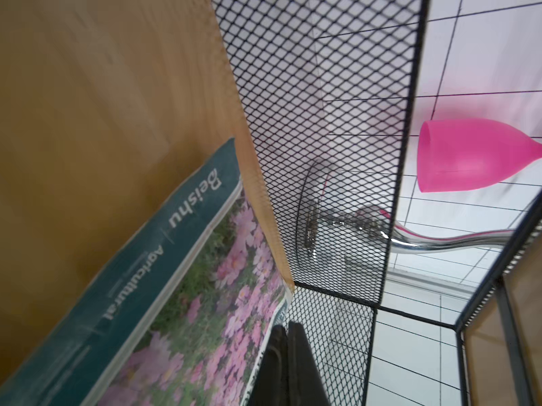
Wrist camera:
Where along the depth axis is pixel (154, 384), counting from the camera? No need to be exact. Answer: In camera coordinates, pixel (154, 384) has a depth of 8 centimeters.
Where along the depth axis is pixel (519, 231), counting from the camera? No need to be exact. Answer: In camera coordinates, pixel (519, 231) has a depth of 12 centimeters.
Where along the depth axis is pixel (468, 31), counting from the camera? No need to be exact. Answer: In camera coordinates, pixel (468, 31) has a depth of 22 centimeters.
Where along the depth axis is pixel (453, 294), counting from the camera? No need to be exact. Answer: In camera coordinates, pixel (453, 294) has a depth of 59 centimeters.
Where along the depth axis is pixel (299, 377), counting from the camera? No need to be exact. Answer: In camera coordinates, pixel (299, 377) has a depth of 7 centimeters.
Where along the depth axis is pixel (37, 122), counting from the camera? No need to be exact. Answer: In camera coordinates, pixel (37, 122) has a depth of 5 centimeters.
